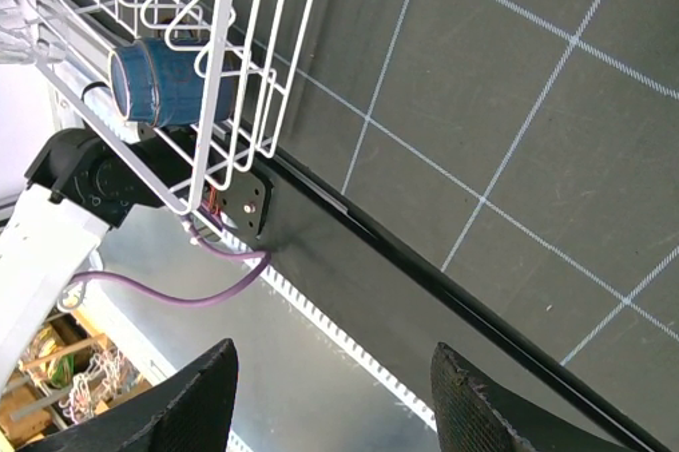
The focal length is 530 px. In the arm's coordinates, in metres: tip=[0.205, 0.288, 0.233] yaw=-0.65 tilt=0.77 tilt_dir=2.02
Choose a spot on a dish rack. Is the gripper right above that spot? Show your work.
Dish rack: pixel (170, 2)
Where the gripper would land: (595, 161)
Error right in the picture ≈ -0.377 m
Error up in the picture ≈ 0.064 m
Picture right, in the arm's axes = (cos(yaw), sin(yaw)) = (cos(-0.65), sin(-0.65)) = (0.796, -0.605)
Picture up, in the arm's axes = (-sin(yaw), cos(yaw)) = (0.605, 0.796)
Move = error right × picture right + error up × picture up = -0.377 × (0.796, -0.605) + 0.064 × (0.605, 0.796) = (-0.261, 0.279) m
Goal = tip + move = (0.205, 0.288) + (-0.261, 0.279) = (-0.056, 0.567) m
Length of the move = √((-0.261)² + 0.279²) = 0.382 m
Lined up (within 0.02 m)? 0.382 ≥ 0.02, so no
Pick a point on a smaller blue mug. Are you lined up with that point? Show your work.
Smaller blue mug: pixel (158, 88)
Where the gripper would land: (595, 161)
Error right in the picture ≈ -0.281 m
Error up in the picture ≈ 0.015 m
Picture right, in the arm's axes = (cos(yaw), sin(yaw)) = (cos(-0.65), sin(-0.65)) = (0.796, -0.605)
Picture up, in the arm's axes = (-sin(yaw), cos(yaw)) = (0.605, 0.796)
Move = error right × picture right + error up × picture up = -0.281 × (0.796, -0.605) + 0.015 × (0.605, 0.796) = (-0.215, 0.182) m
Goal = tip + move = (0.205, 0.288) + (-0.215, 0.182) = (-0.010, 0.470) m
Length of the move = √((-0.215)² + 0.182²) = 0.282 m
Lined up (within 0.02 m)? 0.282 ≥ 0.02, so no
